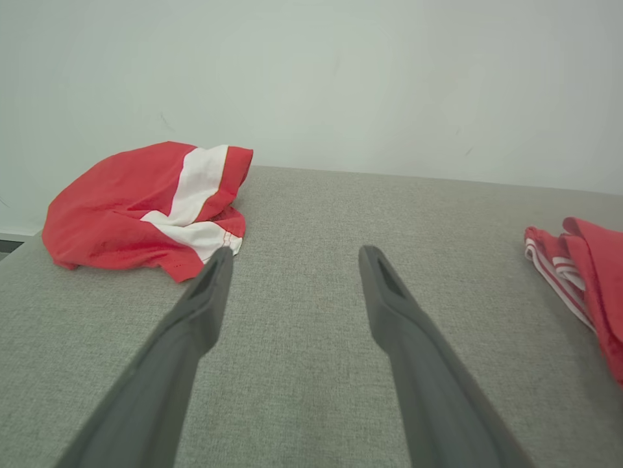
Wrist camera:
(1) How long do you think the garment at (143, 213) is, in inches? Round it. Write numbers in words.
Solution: Eight inches.
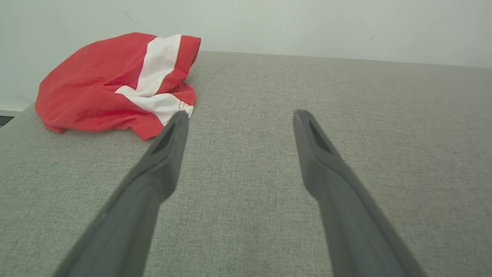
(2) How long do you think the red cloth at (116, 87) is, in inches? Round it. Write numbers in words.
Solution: Eight inches.
